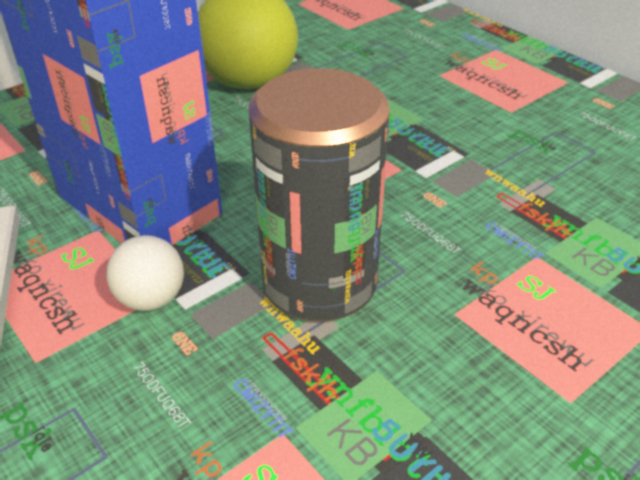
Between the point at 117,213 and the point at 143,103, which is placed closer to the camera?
the point at 143,103

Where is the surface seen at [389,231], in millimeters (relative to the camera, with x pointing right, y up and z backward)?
(44, 5, -444)

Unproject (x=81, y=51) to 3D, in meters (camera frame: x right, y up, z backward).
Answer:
(-0.116, 0.092, -0.344)

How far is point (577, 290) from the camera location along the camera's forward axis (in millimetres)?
404

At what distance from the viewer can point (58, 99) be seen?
1.287 feet

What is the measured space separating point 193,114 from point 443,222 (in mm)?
170

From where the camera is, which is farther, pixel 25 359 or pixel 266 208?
pixel 25 359

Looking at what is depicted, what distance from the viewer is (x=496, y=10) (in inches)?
30.88

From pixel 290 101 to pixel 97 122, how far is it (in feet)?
0.372

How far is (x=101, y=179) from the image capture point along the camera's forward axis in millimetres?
407

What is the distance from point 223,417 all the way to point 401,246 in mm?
157

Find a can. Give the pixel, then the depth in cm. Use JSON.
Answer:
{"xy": [319, 190], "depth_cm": 32.3}

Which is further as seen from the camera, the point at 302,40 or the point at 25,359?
the point at 302,40

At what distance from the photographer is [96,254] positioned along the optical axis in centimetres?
42.9

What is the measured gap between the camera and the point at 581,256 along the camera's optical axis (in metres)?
0.426

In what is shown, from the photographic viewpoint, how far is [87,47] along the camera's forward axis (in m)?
0.338

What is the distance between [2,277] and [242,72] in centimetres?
23.8

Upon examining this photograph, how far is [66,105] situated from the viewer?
15.30 inches
